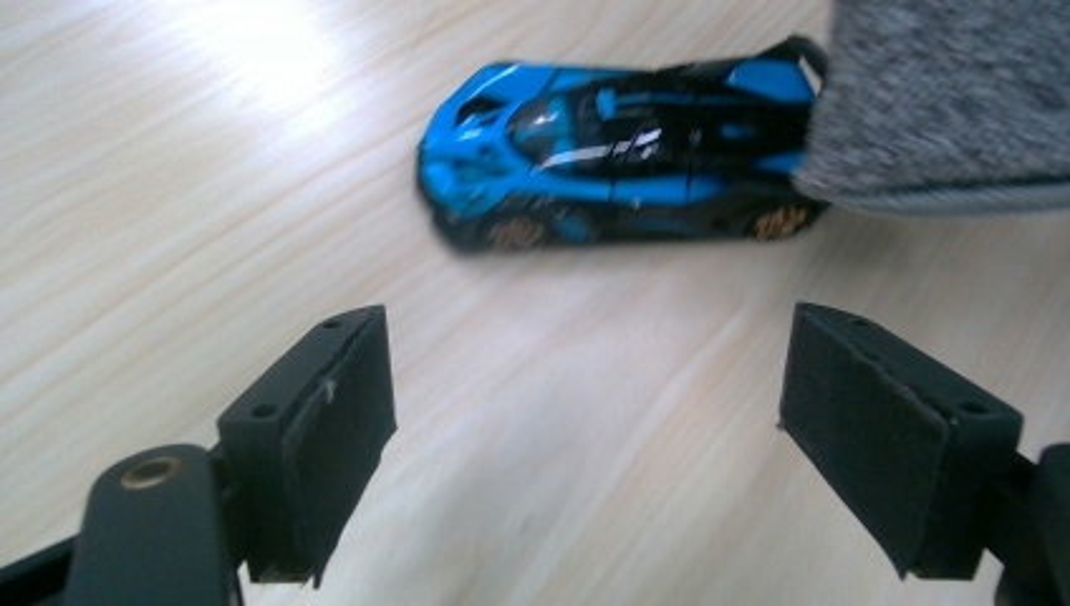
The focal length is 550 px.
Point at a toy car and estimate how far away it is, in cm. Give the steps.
Position in the image: (576, 155)
Endpoints: (620, 68), (626, 237)
Size in the image = √((626 - 620)² + (237 - 68)²) = 169 px
Actual size ≈ 5.8 cm
Distance from the camera = focal length · actual size / size in the image = 550 · 5.8 / 169 = 18.9 cm
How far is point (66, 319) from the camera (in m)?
0.168
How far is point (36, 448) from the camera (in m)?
0.150
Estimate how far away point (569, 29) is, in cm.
24.3
